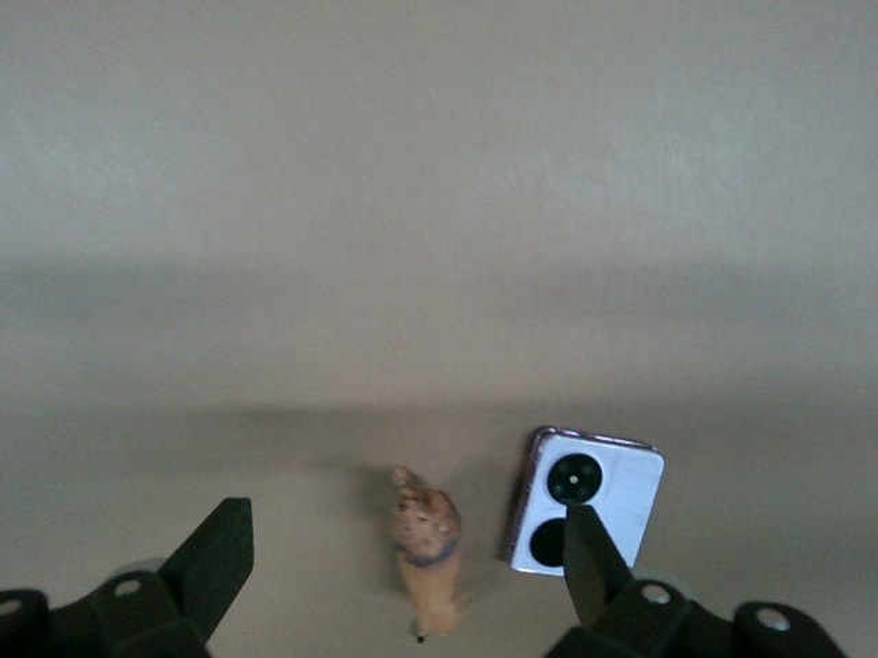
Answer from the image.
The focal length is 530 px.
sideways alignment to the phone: right by 10.4 cm
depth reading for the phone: 29.6 cm
